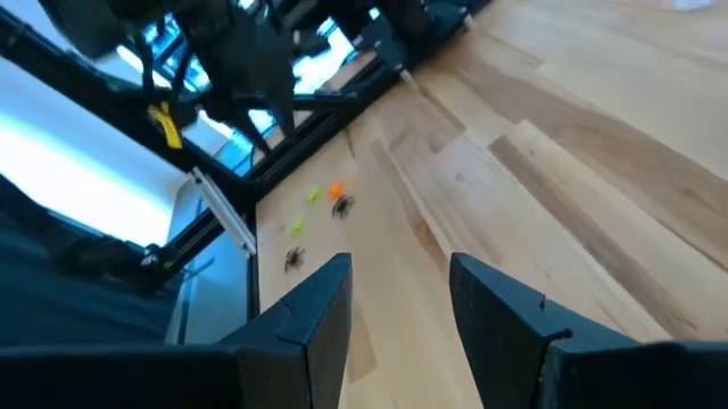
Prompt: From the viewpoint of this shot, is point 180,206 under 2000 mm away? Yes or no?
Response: no

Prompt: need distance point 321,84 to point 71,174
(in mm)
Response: ~3089 mm

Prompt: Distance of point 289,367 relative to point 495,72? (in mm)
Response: ~432 mm

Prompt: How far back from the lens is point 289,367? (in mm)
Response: ~50 mm

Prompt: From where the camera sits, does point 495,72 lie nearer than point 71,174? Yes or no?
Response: yes

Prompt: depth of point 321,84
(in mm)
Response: ~679 mm

